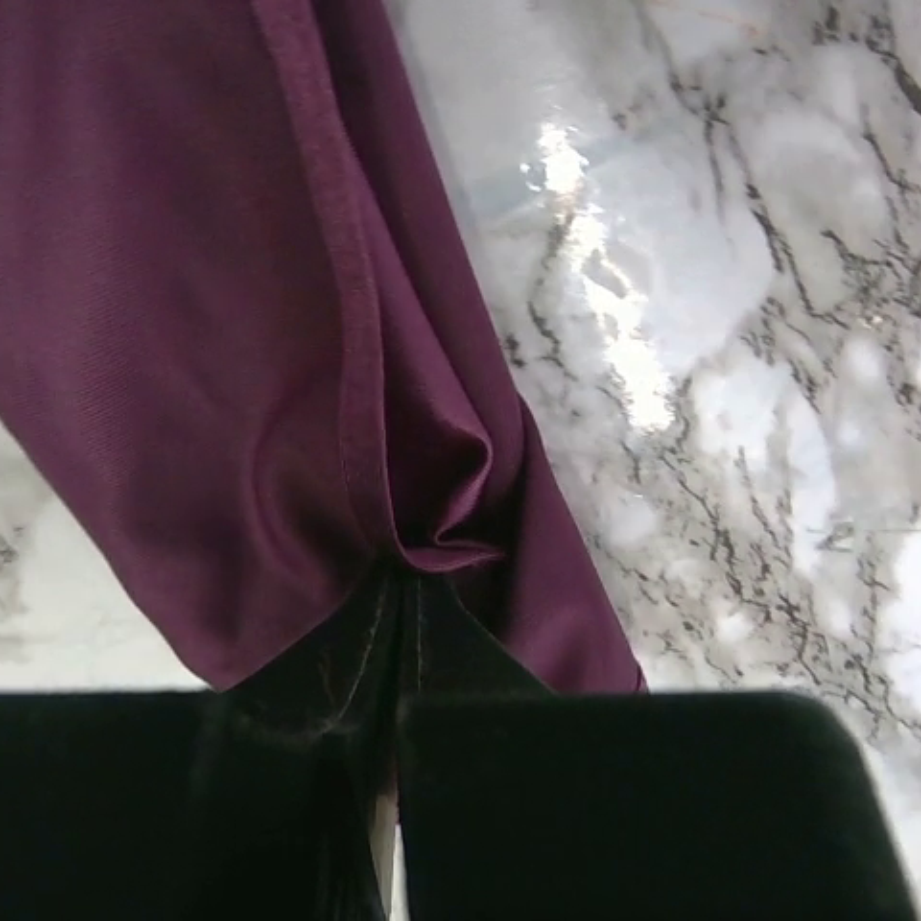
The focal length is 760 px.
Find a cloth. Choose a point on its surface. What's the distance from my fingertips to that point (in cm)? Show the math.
Where the fingertips would meet: at (407, 564), depth: about 14.9 cm
Cloth: at (167, 221), depth: about 11.9 cm
Ahead = object depth - fingertip depth = 11.9 - 14.9 = -3.0 cm
Right of the fingertips: about -3.7 cm
Down from the fingertips: about -5.8 cm
Distance = sqrt(ahead^2 + right^2 + down^2) = sqrt((-3.0)^2 + (-3.7)^2 + (-5.8)^2) = 7.5 cm
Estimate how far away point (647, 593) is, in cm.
16.7
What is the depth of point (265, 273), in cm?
12.4
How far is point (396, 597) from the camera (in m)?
0.116
